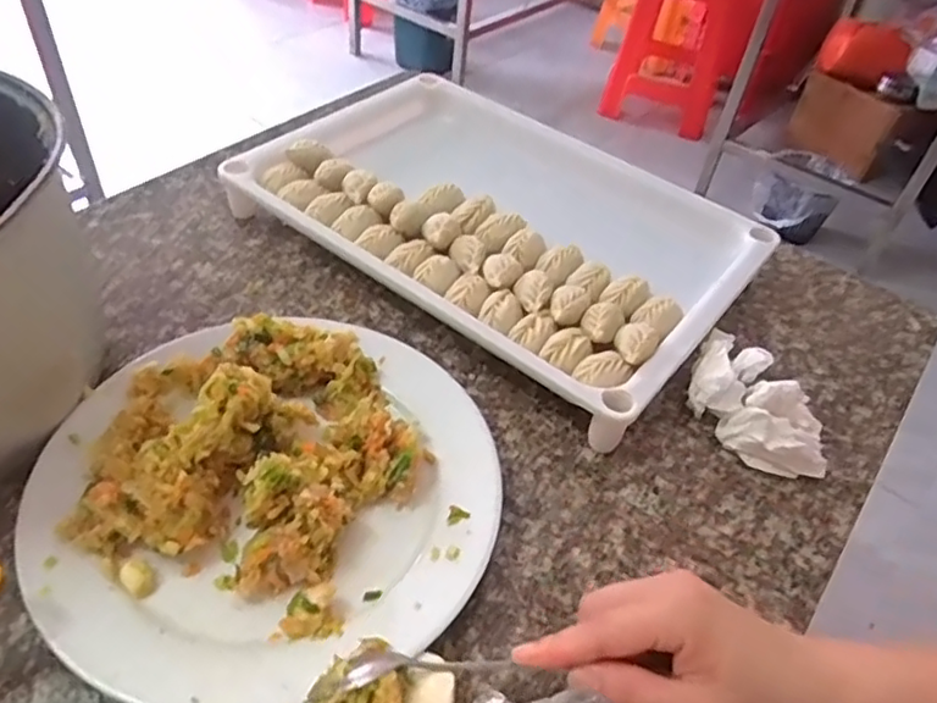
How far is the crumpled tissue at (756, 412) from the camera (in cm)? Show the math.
Edge pixels: (701, 346), (823, 477)
Actual size ≈ 11.9 cm
Size in pixels = √((823 - 701)² + (477 - 346)²) = 179 px
Focal length ≈ 710 px
Distance from the camera = focal length × actual size / size in pixels = 710 × 11.9 / 179 = 47.2 cm
